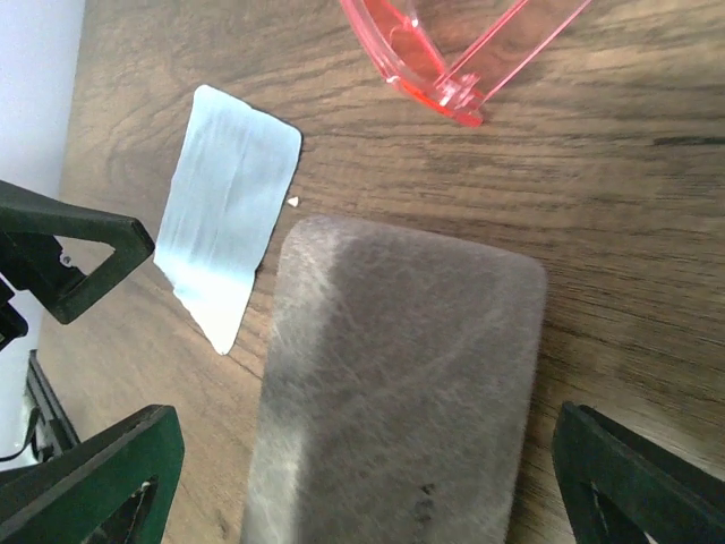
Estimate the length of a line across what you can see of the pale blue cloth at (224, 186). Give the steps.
True size ≈ 13.7 cm
Endpoints: (183, 305), (252, 108)
Size in the image = √((252 - 183)² + (305 - 108)²) = 209 px
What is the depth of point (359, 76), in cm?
19.2
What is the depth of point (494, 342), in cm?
10.1
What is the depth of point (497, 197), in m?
0.142
